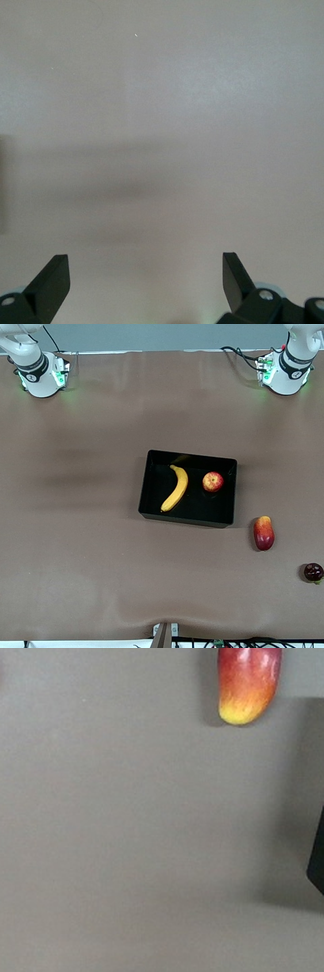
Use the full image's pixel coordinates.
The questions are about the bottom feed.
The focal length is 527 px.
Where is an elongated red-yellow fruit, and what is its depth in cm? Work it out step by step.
Pixel: (250, 666)
Opposite edges: (217, 665), (279, 665)
Size in pixels = 279 − 217 = 62 px
Actual size ≈ 6.5 cm
Depth = focal length × actual size ÷ size in pixels = 527 × 6.5 ÷ 62 = 55.2 cm
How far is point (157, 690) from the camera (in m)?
0.609
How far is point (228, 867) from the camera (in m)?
0.644
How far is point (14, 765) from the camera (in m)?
0.627
